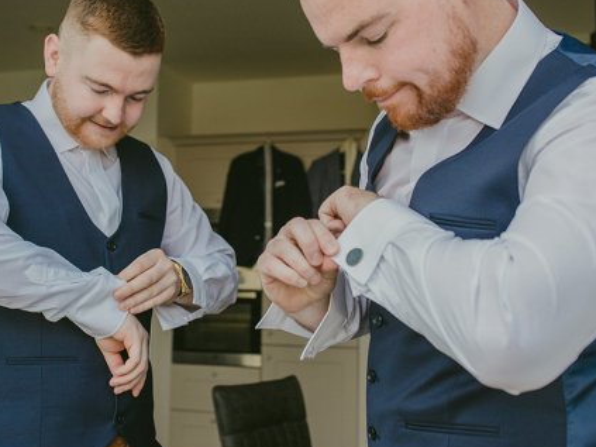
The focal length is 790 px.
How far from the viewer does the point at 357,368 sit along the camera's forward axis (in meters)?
5.45

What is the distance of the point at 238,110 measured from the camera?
6463mm

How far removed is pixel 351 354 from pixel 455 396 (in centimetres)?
457

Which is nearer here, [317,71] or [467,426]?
[467,426]

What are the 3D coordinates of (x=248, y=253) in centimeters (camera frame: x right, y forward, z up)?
(-35, 561, -21)

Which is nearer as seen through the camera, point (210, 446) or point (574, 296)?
point (574, 296)

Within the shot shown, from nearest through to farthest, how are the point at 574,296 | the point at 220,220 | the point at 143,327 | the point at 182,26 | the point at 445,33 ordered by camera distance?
the point at 574,296
the point at 445,33
the point at 143,327
the point at 182,26
the point at 220,220

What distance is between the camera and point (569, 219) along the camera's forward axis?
2.30 ft

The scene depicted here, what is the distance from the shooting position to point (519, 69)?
0.94 metres

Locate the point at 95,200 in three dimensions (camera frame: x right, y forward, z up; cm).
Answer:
(-41, 156, 4)

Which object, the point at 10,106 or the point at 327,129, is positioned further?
the point at 327,129

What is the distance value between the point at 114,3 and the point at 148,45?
4.0 inches

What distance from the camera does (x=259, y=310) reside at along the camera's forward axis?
565cm

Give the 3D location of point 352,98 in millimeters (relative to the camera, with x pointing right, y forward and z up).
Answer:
(424, 6139, 971)

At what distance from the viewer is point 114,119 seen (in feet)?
5.02

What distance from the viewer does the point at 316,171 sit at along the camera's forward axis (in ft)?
18.5

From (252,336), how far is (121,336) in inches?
167

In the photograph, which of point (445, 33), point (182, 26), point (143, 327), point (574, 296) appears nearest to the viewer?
point (574, 296)

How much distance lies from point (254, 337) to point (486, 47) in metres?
4.80

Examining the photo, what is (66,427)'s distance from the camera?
141cm

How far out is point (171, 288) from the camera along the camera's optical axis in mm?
1502

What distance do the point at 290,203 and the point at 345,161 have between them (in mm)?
497

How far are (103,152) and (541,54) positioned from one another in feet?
3.24
